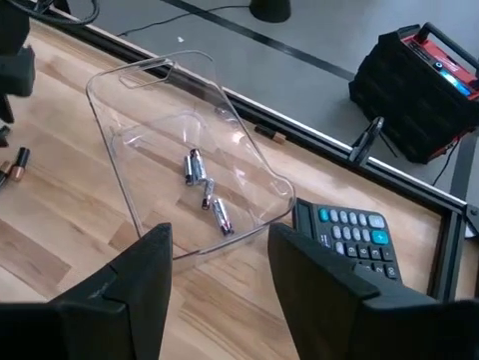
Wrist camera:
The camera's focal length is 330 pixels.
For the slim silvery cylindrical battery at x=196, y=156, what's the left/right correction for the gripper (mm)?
left by 6 mm
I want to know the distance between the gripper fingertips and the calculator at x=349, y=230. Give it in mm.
366 mm
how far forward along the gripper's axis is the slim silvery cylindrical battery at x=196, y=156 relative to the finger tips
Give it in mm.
360 mm
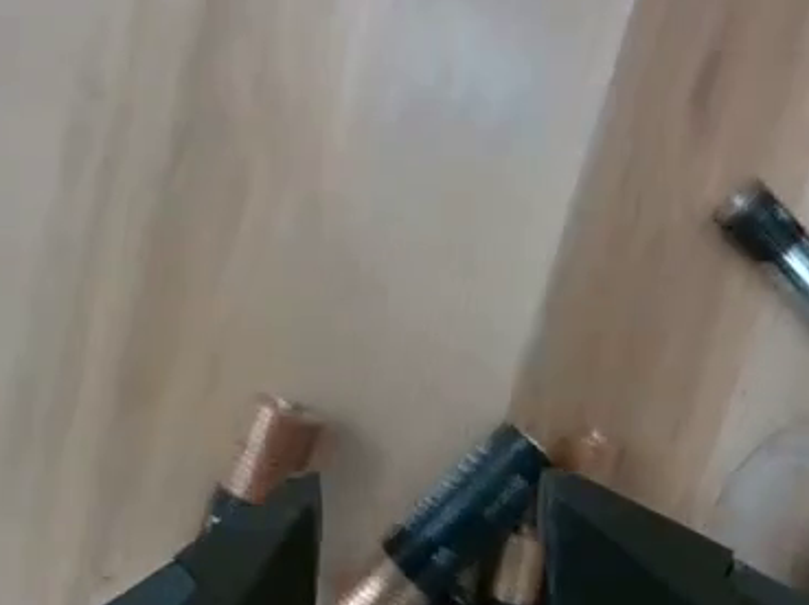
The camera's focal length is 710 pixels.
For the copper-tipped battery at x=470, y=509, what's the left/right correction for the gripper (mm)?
right by 7 mm
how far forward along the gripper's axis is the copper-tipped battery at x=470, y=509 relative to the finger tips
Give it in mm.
14 mm
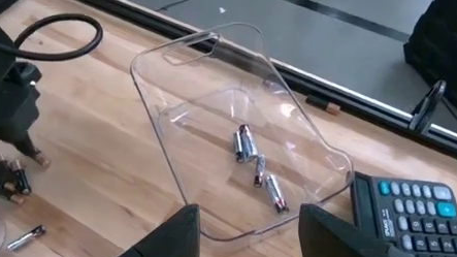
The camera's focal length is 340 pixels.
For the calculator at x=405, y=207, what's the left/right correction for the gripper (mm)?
right by 212 mm
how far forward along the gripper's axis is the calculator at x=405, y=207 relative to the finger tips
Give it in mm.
260 mm
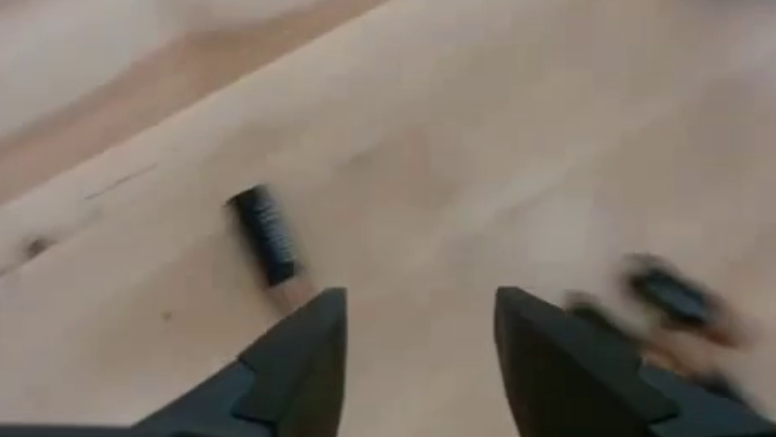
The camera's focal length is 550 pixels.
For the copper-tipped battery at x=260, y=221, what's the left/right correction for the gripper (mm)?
left by 52 mm
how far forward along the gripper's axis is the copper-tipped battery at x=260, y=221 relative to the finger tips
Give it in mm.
85 mm
